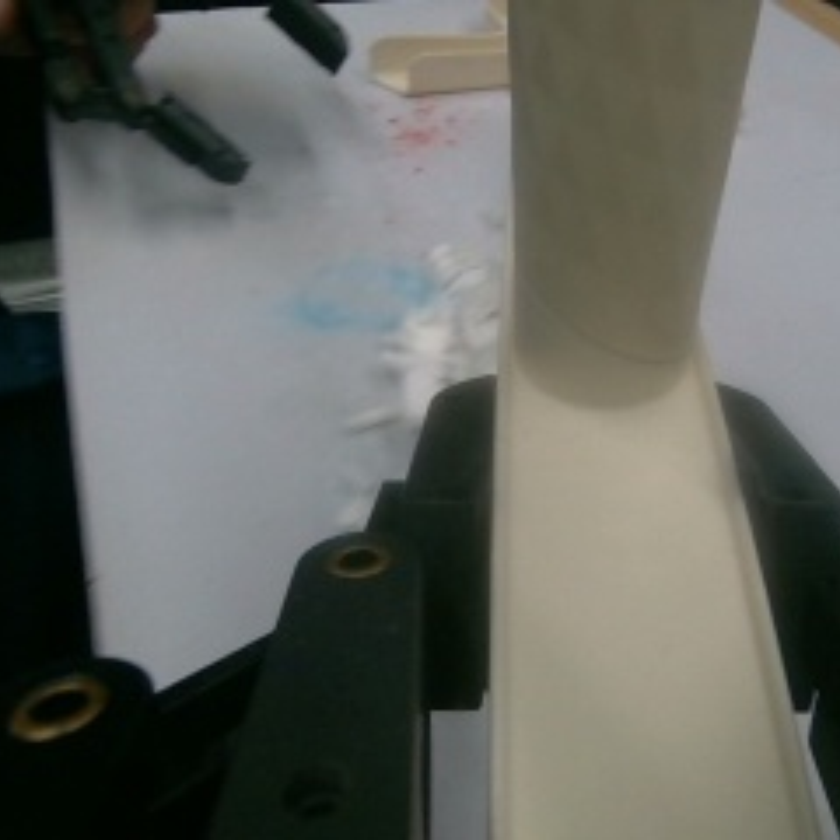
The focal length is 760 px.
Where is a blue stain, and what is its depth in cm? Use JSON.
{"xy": [358, 295], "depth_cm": 29.8}
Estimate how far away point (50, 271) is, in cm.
129.4
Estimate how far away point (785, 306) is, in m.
0.319
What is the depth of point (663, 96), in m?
0.071
